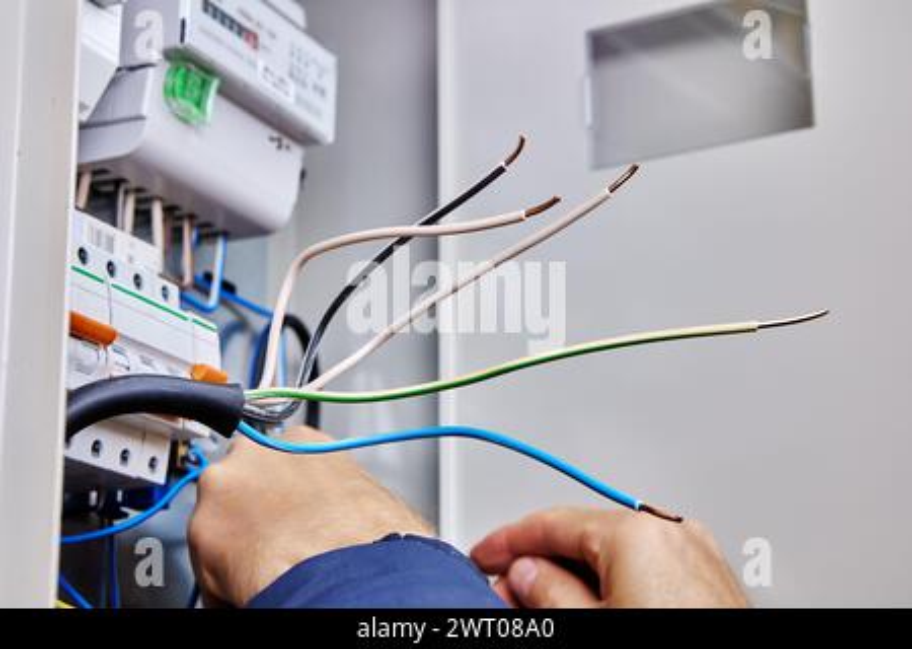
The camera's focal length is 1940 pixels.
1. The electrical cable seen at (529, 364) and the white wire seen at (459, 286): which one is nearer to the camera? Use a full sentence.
Of the electrical cable seen at (529, 364) and the white wire seen at (459, 286), the one in front from the camera's view is the electrical cable.
